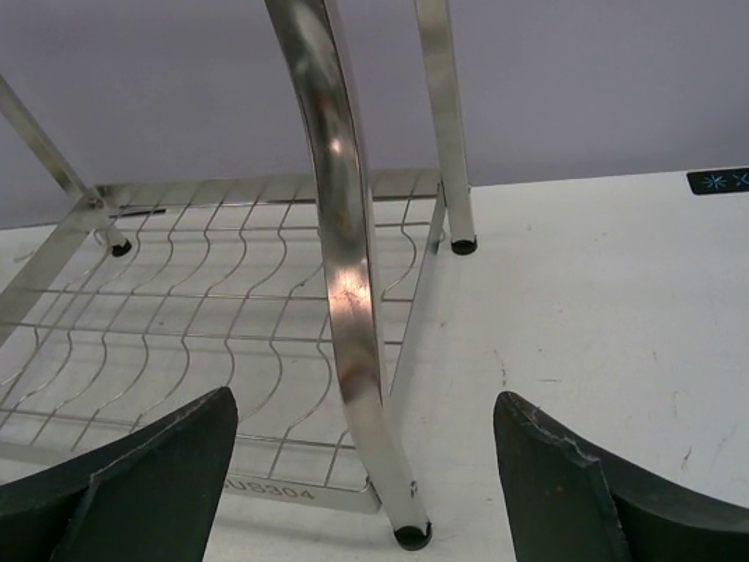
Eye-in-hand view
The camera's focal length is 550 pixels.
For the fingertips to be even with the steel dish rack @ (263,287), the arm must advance 11.2in.
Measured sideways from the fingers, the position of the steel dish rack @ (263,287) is 4.4in to the left.
